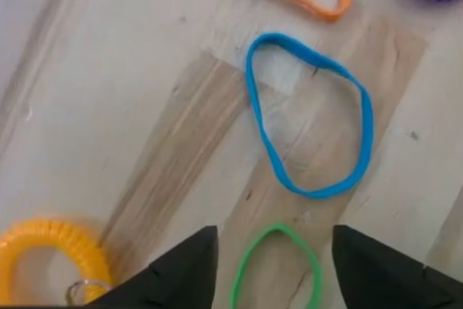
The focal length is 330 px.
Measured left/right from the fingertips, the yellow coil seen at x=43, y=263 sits 9 cm left.
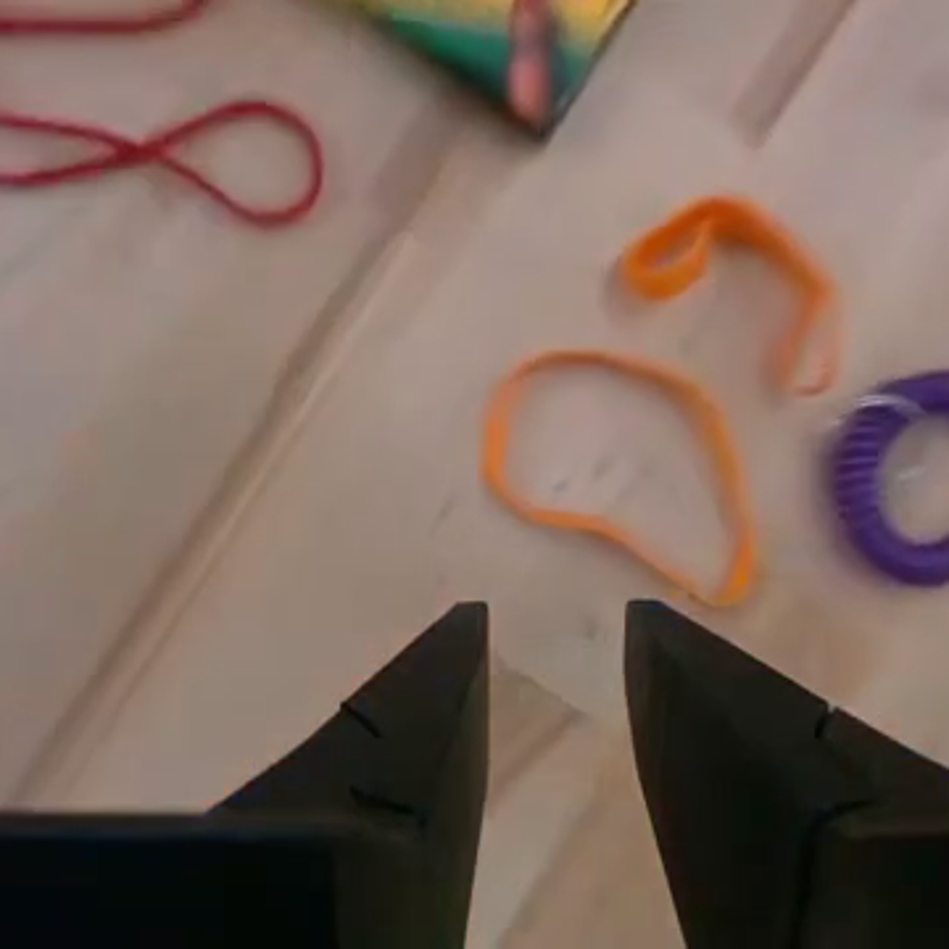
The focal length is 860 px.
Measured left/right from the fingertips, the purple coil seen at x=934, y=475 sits 9 cm right.
